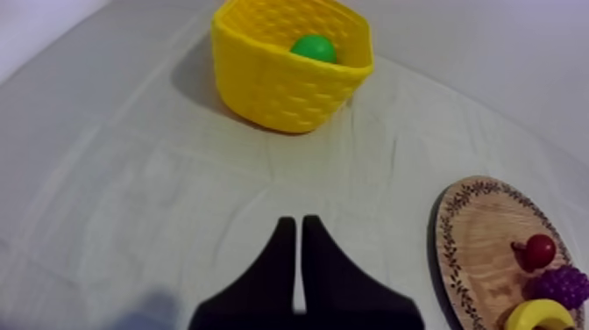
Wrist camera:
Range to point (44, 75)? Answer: Around 381 millimetres
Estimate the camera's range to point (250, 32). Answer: Around 493 millimetres
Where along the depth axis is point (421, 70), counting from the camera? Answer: Around 666 millimetres
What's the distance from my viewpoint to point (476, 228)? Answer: Around 402 millimetres
